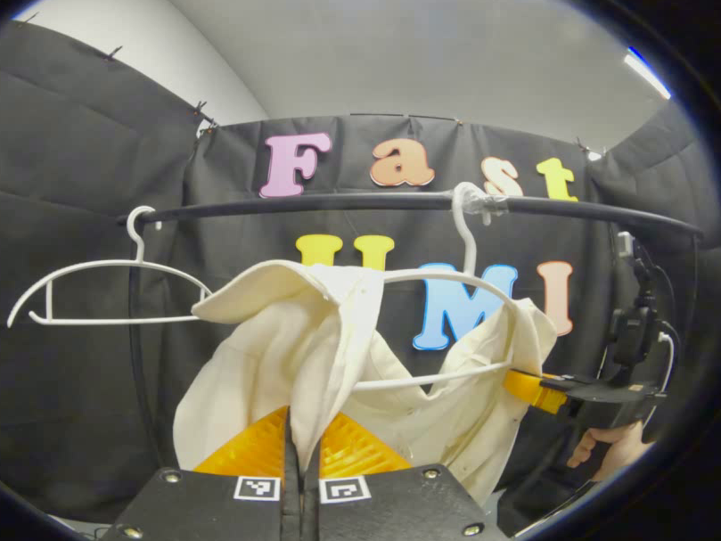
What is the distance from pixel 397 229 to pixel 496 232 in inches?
14.14

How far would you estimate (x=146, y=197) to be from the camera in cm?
84.4

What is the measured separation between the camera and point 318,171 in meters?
1.03

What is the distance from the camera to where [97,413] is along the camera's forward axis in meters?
0.49

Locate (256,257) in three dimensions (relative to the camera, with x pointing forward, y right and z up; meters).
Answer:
(0.947, -0.364, 0.053)

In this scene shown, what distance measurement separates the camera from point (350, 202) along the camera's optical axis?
296 mm

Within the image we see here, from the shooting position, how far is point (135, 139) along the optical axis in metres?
0.76

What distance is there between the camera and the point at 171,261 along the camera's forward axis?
0.91 meters

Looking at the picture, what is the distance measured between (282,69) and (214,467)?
2.72 metres

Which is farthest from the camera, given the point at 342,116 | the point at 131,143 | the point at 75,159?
the point at 342,116

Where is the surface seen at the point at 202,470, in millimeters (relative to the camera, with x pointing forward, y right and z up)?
(62, -47, -79)

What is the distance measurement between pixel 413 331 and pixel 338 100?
242.1 centimetres

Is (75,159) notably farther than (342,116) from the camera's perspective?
No

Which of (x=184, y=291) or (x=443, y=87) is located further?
(x=443, y=87)

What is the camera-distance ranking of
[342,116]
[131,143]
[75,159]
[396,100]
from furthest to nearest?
[396,100] → [342,116] → [131,143] → [75,159]

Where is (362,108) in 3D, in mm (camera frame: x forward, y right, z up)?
(2291, 103, 1723)

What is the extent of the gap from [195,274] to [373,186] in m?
0.74

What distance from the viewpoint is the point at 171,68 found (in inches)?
39.32

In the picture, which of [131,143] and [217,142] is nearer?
[131,143]

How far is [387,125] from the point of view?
3.260 ft

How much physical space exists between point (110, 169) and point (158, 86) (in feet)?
2.06

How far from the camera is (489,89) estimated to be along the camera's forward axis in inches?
67.92

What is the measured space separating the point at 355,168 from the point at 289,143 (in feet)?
1.13
